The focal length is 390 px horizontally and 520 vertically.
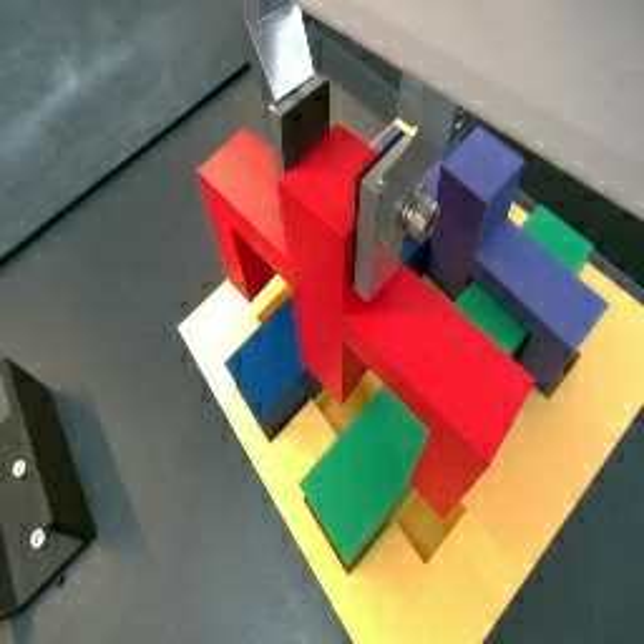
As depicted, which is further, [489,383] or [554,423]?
[554,423]

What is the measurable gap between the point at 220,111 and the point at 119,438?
29.4 cm

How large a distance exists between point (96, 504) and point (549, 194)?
1.391 feet

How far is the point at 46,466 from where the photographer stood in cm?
27.5

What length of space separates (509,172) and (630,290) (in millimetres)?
178

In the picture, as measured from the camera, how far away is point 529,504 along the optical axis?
0.209 meters

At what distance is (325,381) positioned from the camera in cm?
20.9

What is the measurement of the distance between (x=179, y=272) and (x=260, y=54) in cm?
27.7

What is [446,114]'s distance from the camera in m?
0.100

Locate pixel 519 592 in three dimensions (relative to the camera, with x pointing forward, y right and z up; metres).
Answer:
(0.241, 0.127, -0.126)

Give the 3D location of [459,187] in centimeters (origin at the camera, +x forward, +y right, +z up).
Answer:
(20.7, 7.6, 5.3)

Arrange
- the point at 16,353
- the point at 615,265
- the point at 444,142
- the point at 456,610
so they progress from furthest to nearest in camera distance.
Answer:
1. the point at 16,353
2. the point at 615,265
3. the point at 456,610
4. the point at 444,142

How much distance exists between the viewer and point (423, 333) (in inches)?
5.83

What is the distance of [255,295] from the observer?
23.7 cm

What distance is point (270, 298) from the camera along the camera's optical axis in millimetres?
283

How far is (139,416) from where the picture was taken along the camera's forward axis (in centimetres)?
32.2

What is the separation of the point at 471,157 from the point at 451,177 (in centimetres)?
1.4

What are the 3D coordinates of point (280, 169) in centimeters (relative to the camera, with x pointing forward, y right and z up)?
(14.3, -1.2, 4.1)

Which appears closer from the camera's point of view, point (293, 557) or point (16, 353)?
point (293, 557)

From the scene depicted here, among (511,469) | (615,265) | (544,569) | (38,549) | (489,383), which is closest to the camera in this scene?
(489,383)

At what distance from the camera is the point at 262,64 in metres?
0.123

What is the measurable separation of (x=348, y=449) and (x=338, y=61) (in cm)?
37.7

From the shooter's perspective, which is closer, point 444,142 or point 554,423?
point 444,142
